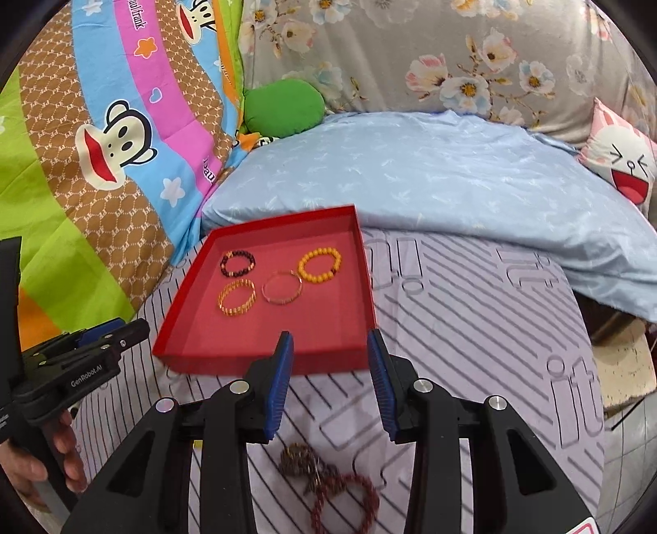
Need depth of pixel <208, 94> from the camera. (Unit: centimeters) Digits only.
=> 51
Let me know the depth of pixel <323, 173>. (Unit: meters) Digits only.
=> 0.51
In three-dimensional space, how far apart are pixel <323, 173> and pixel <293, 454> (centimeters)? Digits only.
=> 50
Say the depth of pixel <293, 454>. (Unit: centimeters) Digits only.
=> 17
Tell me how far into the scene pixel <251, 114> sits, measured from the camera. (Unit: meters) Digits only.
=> 0.80
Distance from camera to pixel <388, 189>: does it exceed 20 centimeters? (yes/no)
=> yes
